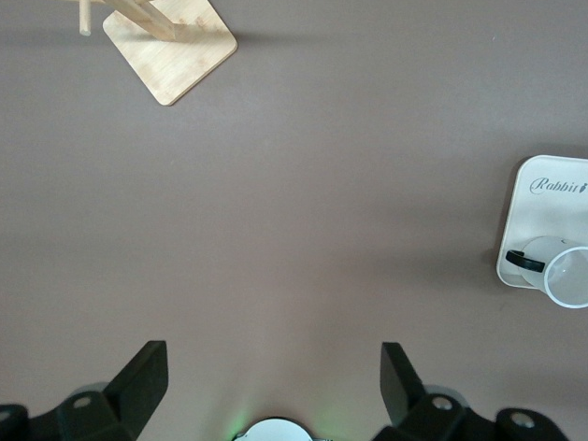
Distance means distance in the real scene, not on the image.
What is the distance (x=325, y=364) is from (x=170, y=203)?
0.407m

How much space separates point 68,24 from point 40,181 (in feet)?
0.878

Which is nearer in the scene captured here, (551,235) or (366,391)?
(551,235)

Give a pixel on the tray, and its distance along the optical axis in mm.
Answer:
[545,198], 583 mm

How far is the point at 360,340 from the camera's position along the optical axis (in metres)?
0.656

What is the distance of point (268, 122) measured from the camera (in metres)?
0.595

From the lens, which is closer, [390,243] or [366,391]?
[390,243]

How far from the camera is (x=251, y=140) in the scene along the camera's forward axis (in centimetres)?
60.3

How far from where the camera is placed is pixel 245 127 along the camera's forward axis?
59.9 centimetres

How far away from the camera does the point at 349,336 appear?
65.5cm

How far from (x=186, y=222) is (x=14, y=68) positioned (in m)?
0.381

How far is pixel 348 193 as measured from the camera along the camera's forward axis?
607mm

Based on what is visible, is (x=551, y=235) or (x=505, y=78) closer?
(x=505, y=78)

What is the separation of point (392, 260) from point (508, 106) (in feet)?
0.997

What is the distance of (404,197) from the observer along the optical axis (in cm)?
60.2

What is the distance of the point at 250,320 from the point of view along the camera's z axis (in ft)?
2.175

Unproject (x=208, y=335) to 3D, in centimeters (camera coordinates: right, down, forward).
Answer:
(-15.9, 21.6, 67.5)

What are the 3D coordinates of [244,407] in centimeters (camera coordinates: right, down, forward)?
(-9.7, 36.6, 70.0)
